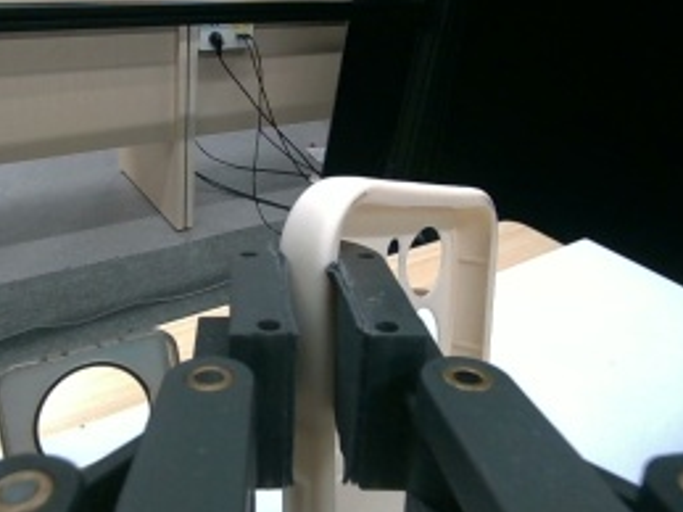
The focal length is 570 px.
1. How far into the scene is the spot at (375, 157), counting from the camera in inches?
65.7 in.
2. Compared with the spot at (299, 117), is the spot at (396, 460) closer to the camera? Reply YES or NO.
YES.
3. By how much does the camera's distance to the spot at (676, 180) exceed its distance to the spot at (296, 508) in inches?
41.5 in.
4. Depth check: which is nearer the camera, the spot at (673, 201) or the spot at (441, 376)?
The spot at (441, 376).
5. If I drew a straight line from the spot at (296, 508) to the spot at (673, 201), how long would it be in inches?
49.1 in.
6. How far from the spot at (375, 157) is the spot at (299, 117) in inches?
15.2 in.
